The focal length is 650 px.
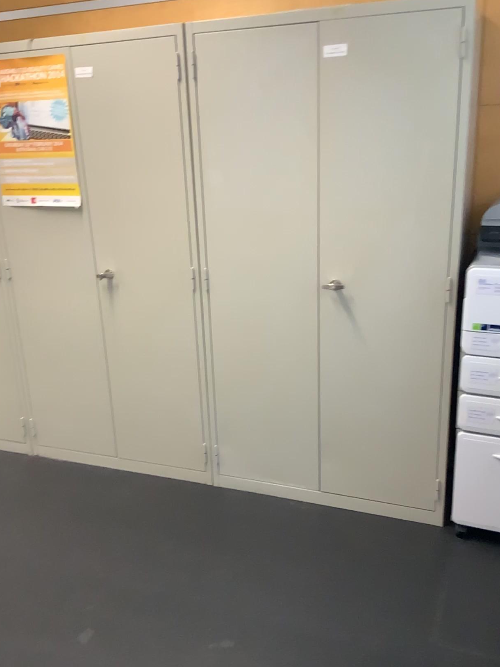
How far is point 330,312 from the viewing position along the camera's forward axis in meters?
2.50

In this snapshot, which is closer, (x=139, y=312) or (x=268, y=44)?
(x=268, y=44)

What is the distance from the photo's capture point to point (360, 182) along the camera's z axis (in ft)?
7.60

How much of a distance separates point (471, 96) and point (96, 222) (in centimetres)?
154

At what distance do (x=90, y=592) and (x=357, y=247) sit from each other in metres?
1.55

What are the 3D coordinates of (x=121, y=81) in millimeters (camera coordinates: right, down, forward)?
(-499, -976, 2540)

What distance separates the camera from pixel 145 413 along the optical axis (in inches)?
117

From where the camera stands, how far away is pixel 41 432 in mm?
3243

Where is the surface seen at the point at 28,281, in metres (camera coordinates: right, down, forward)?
(-1.01, -0.24, 3.00)

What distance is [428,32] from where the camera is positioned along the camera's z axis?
210 cm

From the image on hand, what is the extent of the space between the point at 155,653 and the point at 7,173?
6.64ft

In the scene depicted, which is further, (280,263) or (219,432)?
(219,432)

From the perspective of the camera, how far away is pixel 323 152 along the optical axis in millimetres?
2330

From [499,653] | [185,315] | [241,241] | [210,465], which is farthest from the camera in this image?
[210,465]

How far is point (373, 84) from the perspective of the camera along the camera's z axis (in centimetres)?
221

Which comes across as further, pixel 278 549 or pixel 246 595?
pixel 278 549

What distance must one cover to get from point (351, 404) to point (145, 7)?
1.98 metres

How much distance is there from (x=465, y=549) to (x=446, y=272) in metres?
1.03

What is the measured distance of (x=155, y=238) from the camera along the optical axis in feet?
8.82

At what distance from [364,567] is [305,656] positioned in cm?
48

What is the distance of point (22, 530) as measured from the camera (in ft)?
8.69

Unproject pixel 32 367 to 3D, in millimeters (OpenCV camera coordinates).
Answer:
(-1049, 164, 3145)

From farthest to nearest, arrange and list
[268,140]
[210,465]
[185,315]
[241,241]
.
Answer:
[210,465] > [185,315] > [241,241] > [268,140]
